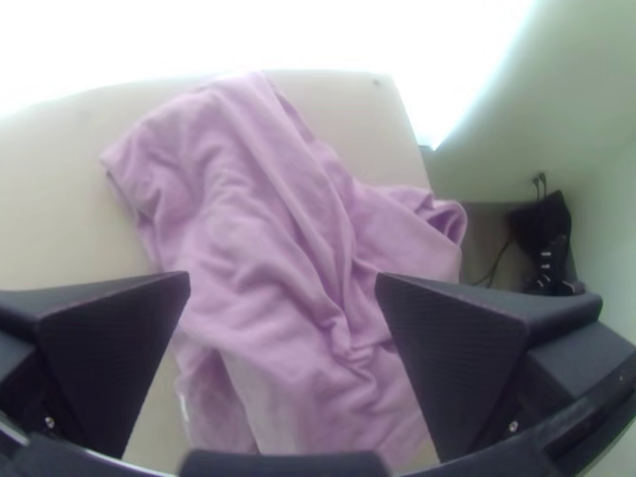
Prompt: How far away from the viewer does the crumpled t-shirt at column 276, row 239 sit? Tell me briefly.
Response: Estimated at 5.9 inches.

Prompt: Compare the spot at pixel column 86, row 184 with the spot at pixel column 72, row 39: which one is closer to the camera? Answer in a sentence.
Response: The spot at pixel column 86, row 184 is closest.

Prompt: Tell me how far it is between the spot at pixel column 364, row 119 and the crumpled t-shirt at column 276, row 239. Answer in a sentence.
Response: That's roughly 5.6 inches.

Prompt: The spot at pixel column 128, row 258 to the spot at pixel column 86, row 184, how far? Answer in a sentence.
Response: That's roughly 3.2 inches.

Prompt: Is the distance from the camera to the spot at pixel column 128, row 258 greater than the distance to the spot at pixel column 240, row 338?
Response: yes

